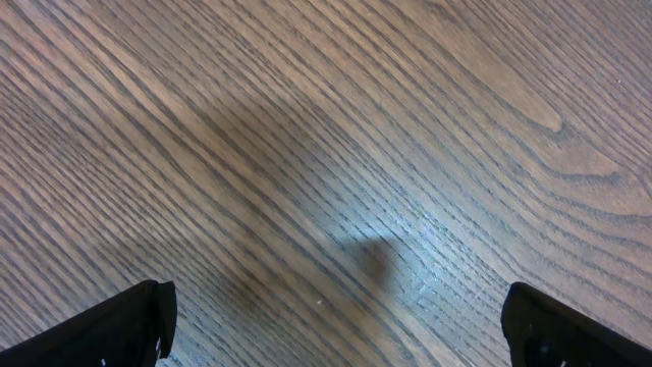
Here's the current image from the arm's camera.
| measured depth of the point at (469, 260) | 15.4 cm. |
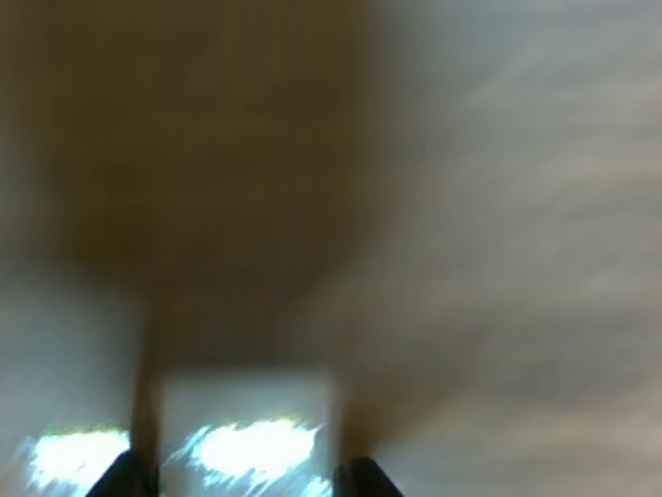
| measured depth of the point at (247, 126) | 8.4 cm. |
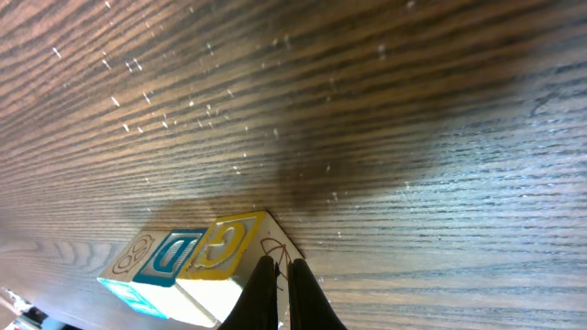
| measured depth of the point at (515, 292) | 9.1 cm. |
